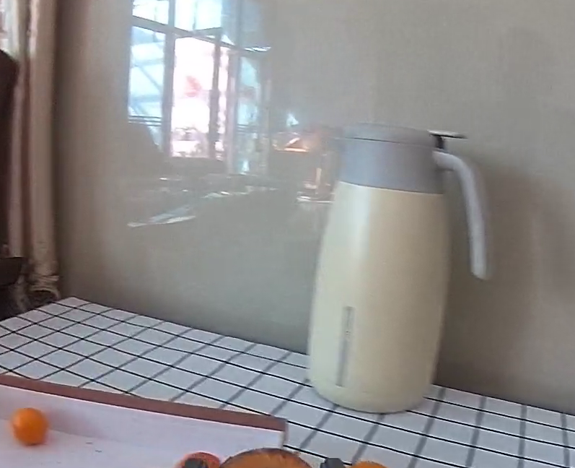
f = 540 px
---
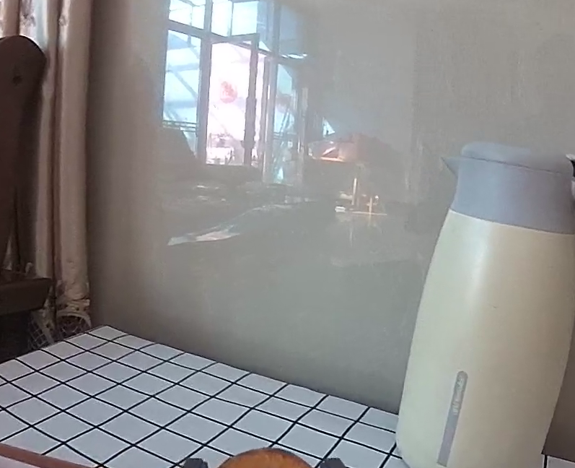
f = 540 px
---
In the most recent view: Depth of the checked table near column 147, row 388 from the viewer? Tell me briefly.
It's 532 millimetres away.

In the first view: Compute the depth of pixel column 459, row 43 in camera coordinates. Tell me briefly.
Depth: 566 millimetres.

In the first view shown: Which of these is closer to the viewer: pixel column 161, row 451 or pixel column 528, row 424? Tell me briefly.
The closer one is pixel column 161, row 451.

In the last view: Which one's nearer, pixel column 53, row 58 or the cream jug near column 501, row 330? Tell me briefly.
Looks like the cream jug near column 501, row 330.

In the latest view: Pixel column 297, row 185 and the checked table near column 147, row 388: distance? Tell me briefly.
roughly 272 millimetres

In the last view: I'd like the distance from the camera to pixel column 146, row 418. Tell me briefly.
It's roughly 468 millimetres from the lens.

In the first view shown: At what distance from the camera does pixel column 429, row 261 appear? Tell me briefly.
I'd say 489 millimetres.

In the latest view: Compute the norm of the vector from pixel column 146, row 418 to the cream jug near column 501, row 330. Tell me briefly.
Around 323 millimetres, point to point.

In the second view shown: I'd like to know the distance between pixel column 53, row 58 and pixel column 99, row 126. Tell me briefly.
I get 124 millimetres.

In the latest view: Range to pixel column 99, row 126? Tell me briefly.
I'd say 729 millimetres.

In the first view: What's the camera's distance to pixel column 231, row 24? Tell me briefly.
Depth: 681 millimetres.

